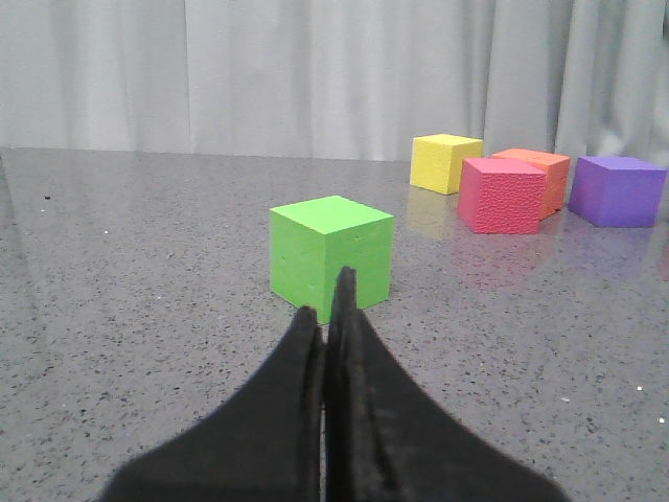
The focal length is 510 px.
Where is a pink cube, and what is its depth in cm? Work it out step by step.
Pixel: (503, 190)
Opposite edges: (460, 194), (543, 198)
Apparent size = √((543 - 460)² + (198 - 194)²) = 83 px
Physical size ≈ 7.7 cm
Distance = focal length × physical size / apparent size = 510 × 7.7 / 83 = 47.3 cm
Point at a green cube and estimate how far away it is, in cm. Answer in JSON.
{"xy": [319, 235], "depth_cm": 30.4}
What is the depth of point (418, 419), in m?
0.073
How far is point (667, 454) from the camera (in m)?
0.228
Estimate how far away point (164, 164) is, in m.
0.711
